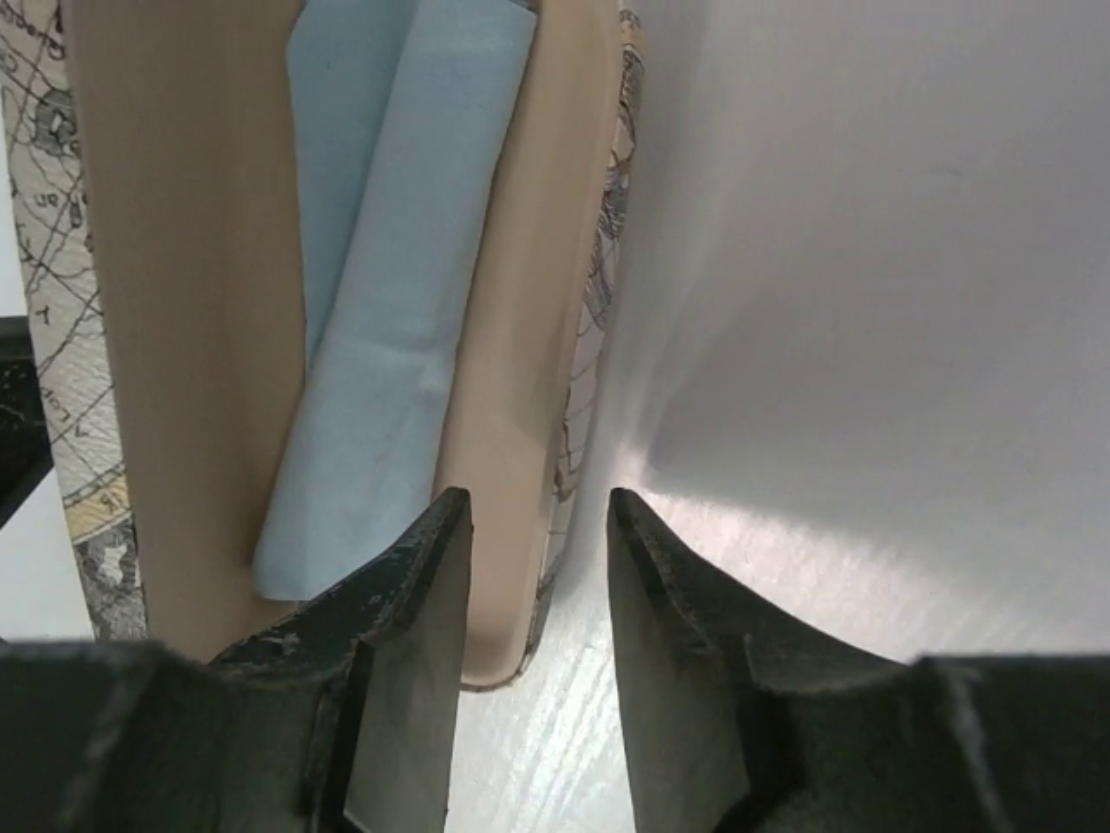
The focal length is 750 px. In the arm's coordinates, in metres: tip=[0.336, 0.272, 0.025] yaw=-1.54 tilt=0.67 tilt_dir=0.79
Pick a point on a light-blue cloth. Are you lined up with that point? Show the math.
Light-blue cloth: pixel (354, 481)
Going straight down, the gripper lands at: (556, 485)
Error right in the picture ≈ -0.043 m
Error up in the picture ≈ -0.004 m
Picture right, in the arm's axes = (cos(yaw), sin(yaw)) = (cos(-1.54), sin(-1.54)) = (0.031, -1.000)
Picture up, in the arm's axes = (-sin(yaw), cos(yaw)) = (1.000, 0.031)
Move = error right × picture right + error up × picture up = -0.043 × (0.031, -1.000) + (-0.004) × (1.000, 0.031) = (-0.005, 0.043) m
New position = tip + move = (0.336, 0.272) + (-0.005, 0.043) = (0.331, 0.315) m
Distance to move = √((-0.005)² + 0.043²) = 0.043 m
Lined up (within 0.02 m)? 0.043 ≥ 0.02, so no
